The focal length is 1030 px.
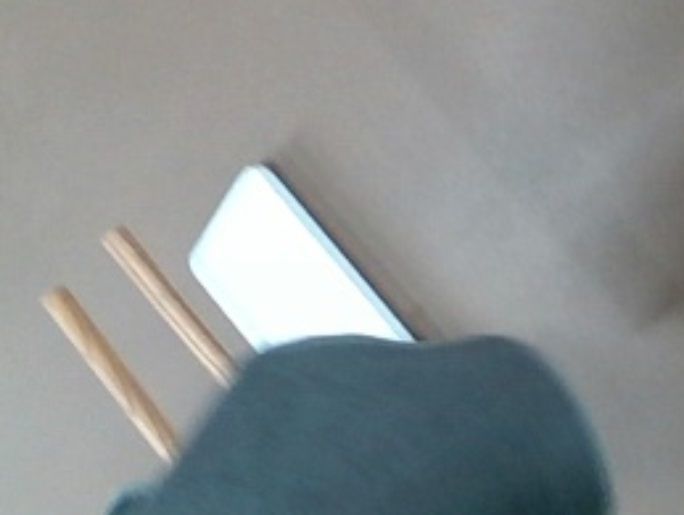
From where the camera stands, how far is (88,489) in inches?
35.38

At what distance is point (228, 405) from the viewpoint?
0.30 metres

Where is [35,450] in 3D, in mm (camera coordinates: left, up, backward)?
(260, -165, -932)

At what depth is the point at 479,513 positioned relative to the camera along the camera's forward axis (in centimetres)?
27.2

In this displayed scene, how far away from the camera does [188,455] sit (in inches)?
11.45

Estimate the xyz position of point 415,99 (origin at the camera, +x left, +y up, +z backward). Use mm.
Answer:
(-41, 86, -549)

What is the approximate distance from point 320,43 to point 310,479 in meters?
0.36

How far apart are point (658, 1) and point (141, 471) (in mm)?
567

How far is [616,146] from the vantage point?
0.48m

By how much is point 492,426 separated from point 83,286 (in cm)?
57.3

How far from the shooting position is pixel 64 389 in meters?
0.87

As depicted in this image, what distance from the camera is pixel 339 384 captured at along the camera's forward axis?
0.29 m

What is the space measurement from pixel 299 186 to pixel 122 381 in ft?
0.49

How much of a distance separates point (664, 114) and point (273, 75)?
0.25 metres

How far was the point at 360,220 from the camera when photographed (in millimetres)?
602

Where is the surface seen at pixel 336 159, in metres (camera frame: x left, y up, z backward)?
(0.002, 0.057, -0.600)

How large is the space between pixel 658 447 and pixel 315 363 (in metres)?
0.28

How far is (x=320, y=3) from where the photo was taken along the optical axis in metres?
0.57
